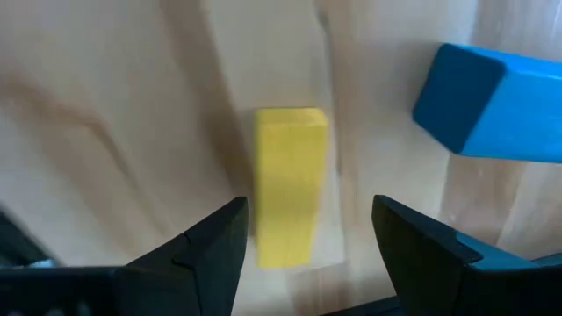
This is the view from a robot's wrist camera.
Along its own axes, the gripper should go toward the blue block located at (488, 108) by 5.0 centimeters right and 4.1 centimeters up.
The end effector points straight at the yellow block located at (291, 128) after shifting 0.8 centimeters left and 3.2 centimeters up.
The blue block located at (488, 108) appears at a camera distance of 8.3 centimeters.
